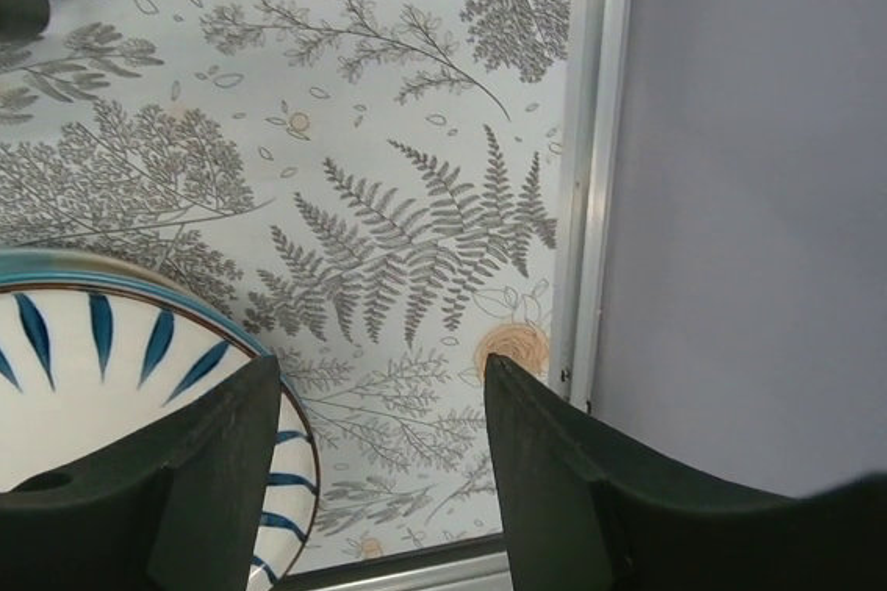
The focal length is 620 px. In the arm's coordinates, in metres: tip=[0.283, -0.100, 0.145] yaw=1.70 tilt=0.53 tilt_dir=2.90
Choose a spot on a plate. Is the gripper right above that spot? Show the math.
Plate: at (16, 377)
Where the gripper would land: (321, 221)
Error right in the image: about -0.128 m
Error up in the image: about -0.050 m
Image right, in the arm's axes = (cos(yaw), sin(yaw)) = (cos(1.70), sin(1.70)) = (-0.129, 0.992)
Image up, in the arm's axes = (-sin(yaw), cos(yaw)) = (-0.992, -0.129)
Move = error right * image right + error up * image up = -0.128 * (-0.129, 0.992) + (-0.050) * (-0.992, -0.129) = (0.066, -0.121) m
Goal = tip + move = (0.283, -0.100) + (0.066, -0.121) = (0.349, -0.221) m
Distance to move = sqrt(0.066^2 + (-0.121)^2) = 0.138 m
Lined up (within 0.02 m)? 0.138 >= 0.02, so no
